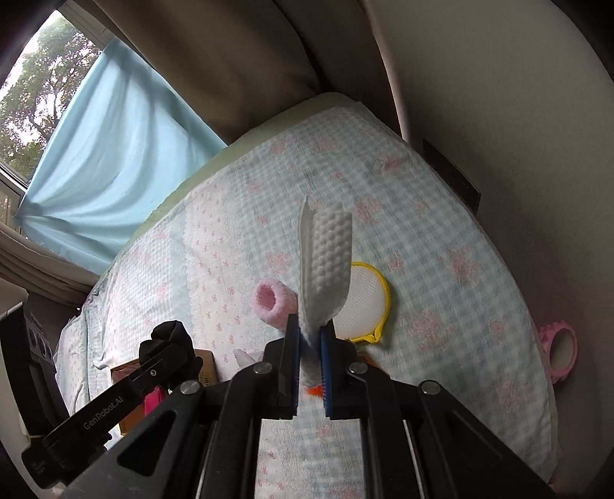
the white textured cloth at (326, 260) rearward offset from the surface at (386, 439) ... 58 millimeters
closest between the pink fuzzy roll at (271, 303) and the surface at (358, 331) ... the surface at (358, 331)
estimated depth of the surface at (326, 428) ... 264 millimeters
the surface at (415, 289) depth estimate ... 284 millimeters
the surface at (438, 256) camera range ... 281 millimeters
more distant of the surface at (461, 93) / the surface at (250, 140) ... the surface at (250, 140)
